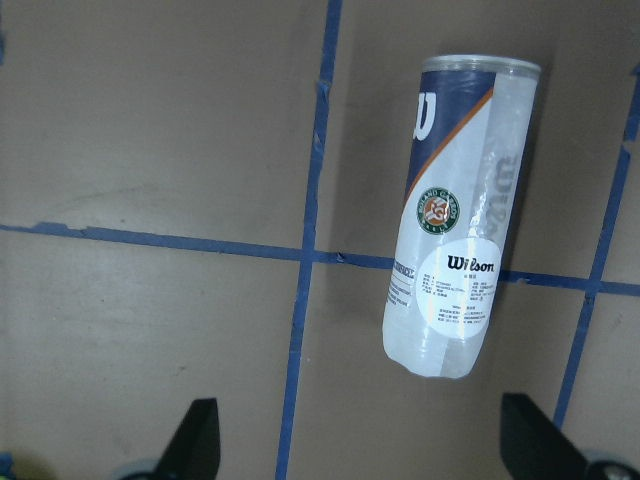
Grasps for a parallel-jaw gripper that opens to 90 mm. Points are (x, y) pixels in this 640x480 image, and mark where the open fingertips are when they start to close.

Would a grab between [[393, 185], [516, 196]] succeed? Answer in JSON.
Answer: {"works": true}

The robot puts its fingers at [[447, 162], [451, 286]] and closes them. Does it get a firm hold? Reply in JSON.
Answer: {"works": false, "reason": "too_narrow"}

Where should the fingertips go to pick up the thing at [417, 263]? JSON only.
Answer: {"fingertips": [[387, 214], [512, 228]]}

